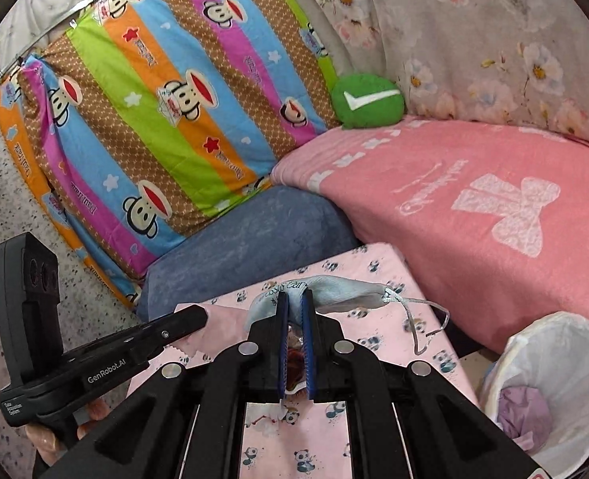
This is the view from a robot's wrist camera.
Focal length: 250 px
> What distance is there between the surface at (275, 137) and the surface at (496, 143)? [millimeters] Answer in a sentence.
It's about 843 mm.
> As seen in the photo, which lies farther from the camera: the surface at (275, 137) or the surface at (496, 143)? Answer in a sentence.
The farther one is the surface at (275, 137).
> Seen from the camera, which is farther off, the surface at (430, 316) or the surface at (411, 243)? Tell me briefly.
The surface at (411, 243), by depth.
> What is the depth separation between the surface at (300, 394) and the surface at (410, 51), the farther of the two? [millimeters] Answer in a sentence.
It's 393 mm deeper.
